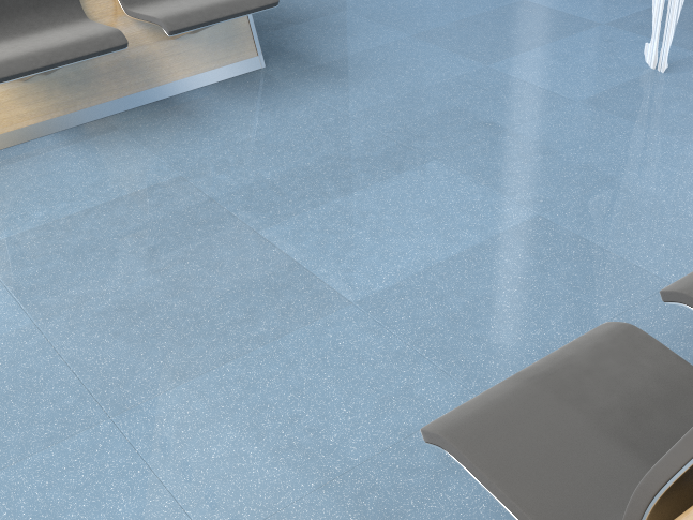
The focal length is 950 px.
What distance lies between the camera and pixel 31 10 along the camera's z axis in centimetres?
349

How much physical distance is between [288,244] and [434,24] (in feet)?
6.56

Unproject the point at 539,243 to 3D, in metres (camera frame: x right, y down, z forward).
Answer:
(0.57, -0.05, 2.86)

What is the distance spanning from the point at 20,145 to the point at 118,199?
0.64 m

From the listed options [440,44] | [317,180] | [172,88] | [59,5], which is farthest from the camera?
[440,44]

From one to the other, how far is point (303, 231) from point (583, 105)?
1349 mm

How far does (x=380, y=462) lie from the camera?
7.00 ft

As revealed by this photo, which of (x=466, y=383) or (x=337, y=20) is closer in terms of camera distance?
(x=466, y=383)

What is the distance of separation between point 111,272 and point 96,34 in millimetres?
1016

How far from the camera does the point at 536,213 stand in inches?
118

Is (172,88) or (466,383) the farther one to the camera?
(172,88)

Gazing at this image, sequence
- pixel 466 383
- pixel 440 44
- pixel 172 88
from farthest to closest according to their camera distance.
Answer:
1. pixel 440 44
2. pixel 172 88
3. pixel 466 383

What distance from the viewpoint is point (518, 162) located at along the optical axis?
130 inches

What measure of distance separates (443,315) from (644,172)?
3.48 ft

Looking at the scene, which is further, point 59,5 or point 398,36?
point 398,36

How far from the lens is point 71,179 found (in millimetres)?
3298

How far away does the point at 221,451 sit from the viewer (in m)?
2.17

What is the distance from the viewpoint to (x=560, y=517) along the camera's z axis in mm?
1501

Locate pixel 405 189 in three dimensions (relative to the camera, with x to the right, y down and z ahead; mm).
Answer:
(195, -235, 3167)

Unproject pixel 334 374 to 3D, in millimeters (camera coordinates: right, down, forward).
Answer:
(-30, 287, 2387)

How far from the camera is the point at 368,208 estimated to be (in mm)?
3069

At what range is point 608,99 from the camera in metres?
3.71

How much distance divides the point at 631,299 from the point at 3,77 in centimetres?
210
